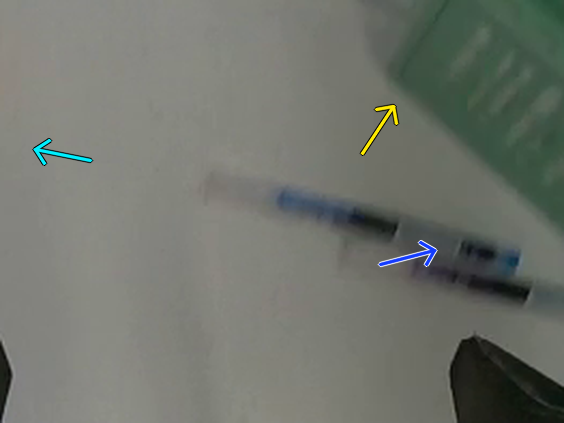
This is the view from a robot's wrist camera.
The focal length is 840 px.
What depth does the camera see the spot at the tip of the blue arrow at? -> 0.373 m.
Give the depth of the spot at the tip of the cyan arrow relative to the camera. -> 0.363 m.
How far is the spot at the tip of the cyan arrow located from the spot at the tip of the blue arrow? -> 0.180 m.
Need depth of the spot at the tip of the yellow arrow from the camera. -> 0.395 m.
